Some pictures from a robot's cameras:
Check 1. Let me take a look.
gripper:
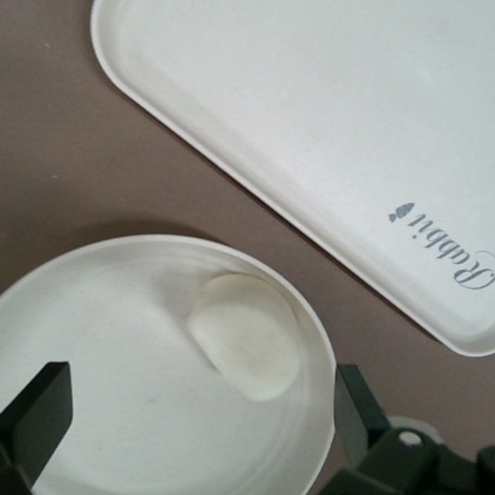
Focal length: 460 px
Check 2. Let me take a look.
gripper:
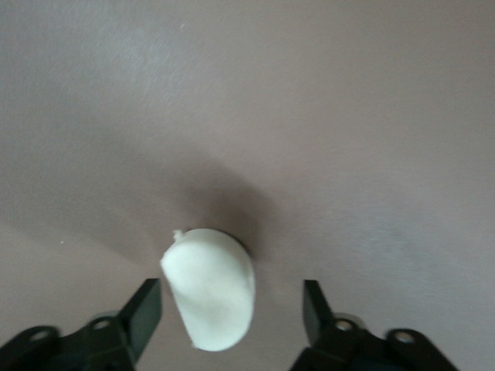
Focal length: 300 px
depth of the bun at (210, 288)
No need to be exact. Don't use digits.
Six inches.

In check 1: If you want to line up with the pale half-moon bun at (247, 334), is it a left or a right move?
Right.

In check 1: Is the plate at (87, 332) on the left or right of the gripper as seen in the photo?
Left.

